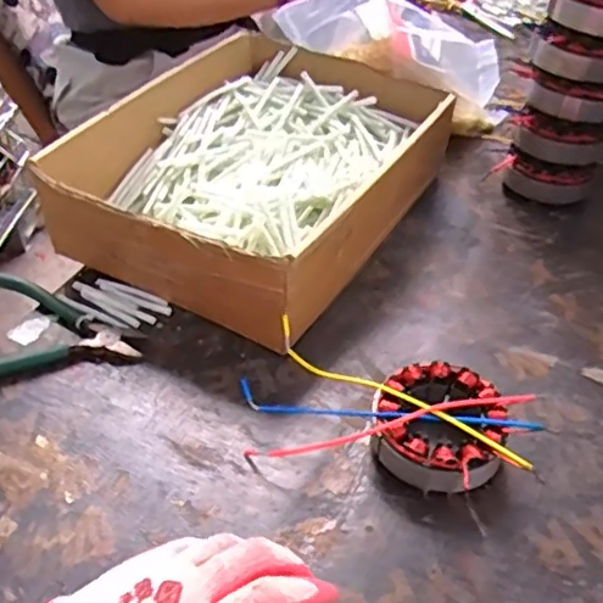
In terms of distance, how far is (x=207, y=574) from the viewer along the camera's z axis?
0.32m

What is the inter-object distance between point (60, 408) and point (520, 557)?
31.5 centimetres

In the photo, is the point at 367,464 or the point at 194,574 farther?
the point at 367,464

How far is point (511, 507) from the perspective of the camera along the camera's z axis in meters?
0.44

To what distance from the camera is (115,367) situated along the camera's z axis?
20.41 inches

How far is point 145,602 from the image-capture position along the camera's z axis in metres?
0.30

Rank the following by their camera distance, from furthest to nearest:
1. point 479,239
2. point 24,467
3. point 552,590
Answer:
point 479,239
point 24,467
point 552,590

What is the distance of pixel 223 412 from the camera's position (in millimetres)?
492

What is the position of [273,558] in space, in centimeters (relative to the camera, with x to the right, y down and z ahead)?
(-1.3, 12.2, 33.4)

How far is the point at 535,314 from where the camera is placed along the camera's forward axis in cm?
57.9

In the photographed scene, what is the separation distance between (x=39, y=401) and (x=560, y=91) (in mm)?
506

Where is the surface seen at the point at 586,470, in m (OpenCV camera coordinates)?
(0.188, 0.112, 0.465)

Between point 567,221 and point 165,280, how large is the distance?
389 millimetres

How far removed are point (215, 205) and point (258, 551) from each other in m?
0.34

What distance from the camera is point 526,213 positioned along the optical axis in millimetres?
685

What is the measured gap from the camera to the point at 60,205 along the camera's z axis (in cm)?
54.3

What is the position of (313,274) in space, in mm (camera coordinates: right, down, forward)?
(9, -19, 510)

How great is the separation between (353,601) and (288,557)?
75 millimetres

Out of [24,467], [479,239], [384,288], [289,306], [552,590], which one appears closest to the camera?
[552,590]

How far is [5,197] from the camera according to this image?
1.36 meters

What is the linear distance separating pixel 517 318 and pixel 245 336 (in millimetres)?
220

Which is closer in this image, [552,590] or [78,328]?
[552,590]

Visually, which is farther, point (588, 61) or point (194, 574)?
point (588, 61)
